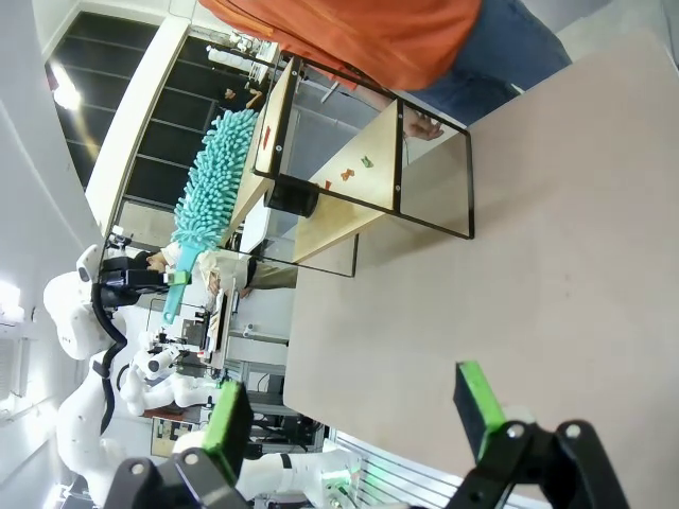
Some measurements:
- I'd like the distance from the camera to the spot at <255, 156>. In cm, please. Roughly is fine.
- 54 centimeters
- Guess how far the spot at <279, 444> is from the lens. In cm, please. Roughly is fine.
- 242 centimeters
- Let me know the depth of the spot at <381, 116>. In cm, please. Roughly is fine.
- 61 centimeters
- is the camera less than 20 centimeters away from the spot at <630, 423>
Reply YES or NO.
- NO
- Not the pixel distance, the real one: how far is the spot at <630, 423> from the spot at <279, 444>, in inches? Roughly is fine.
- 99 inches
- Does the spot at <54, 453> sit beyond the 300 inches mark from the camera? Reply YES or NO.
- NO
